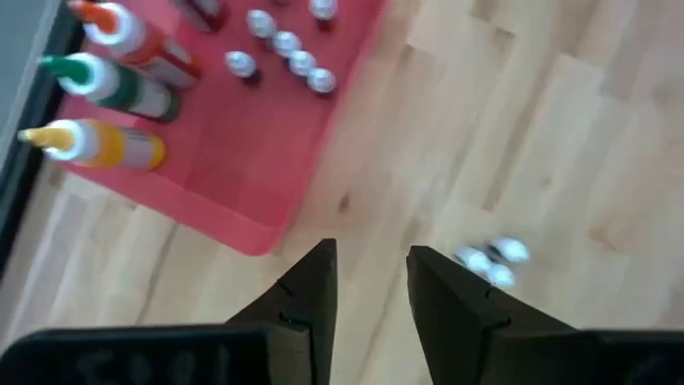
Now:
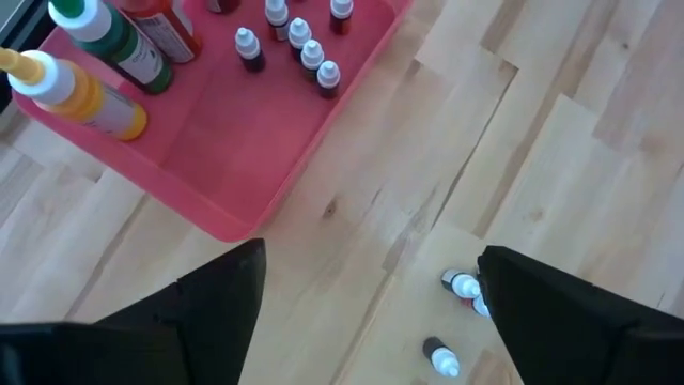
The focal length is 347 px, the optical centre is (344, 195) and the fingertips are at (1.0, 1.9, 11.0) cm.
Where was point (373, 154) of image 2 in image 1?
[377, 145]
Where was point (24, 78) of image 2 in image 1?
[59, 147]
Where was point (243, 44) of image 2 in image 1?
[237, 66]
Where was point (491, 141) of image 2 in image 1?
[493, 113]
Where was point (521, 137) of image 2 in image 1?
[522, 104]
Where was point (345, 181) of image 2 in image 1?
[354, 174]
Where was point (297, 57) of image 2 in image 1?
[289, 66]
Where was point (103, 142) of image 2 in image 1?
[131, 177]
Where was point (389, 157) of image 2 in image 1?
[393, 146]
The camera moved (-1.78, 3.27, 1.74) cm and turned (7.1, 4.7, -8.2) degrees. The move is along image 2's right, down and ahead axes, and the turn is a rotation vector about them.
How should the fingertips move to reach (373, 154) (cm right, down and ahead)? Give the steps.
Match in image 1: (377, 145)
Lens distortion: small
Without the rotation = (377, 145) rotated by (-7.1, -4.7, 8.2) degrees = (352, 191)
Parallax in y = 191 − 154 = 37 px
Pixels from centre = 191 − 195 = -4 px
Depth = (focal length × move down − pixels from centre × move ahead) ÷ parallax = (347 × 3.27 − (-4) × 1.74) ÷ 37 = (1134.69 − (-6.96)) ÷ 37 = 1141.65 ÷ 37 = 30.9 cm
Right of the camera = (x − centre x) × depth ÷ focal length = (373 − 344) × 30.9 ÷ 347 = 2.6 cm
Down from the camera = (y − centre y) × depth ÷ focal length = (154 − 195) × 30.9 ÷ 347 = -3.7 cm
Offset = (right, down, depth) − fingertips = (2.6, -3.7, 30.9) − (1.0, 1.9, 11.0) = (1.6, -5.6, 19.9) cm
Between the fingers? no
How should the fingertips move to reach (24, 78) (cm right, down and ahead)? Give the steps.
Match in image 1: (59, 147)
Lens distortion: small
Without the rotation = (59, 147) rotated by (-7.1, -4.7, 8.2) degrees = (21, 144)
Parallax in y = 144 − 78 = 66 px
Pixels from centre = 144 − 195 = -51 px
Depth = (focal length × move down − pixels from centre × move ahead) ÷ parallax = (347 × 3.27 − (-51) × 1.74) ÷ 66 = (1134.69 − (-88.74)) ÷ 66 = 1223.43 ÷ 66 = 18.5 cm
Right of the camera ≈ -17.3 cm
Down from the camera ≈ -6.3 cm
Offset = (right, down, depth) − fingertips = (-17.3, -6.3, 18.5) − (1.0, 1.9, 11.0) = (-18.3, -8.2, 7.5) cm
Between the fingers? no
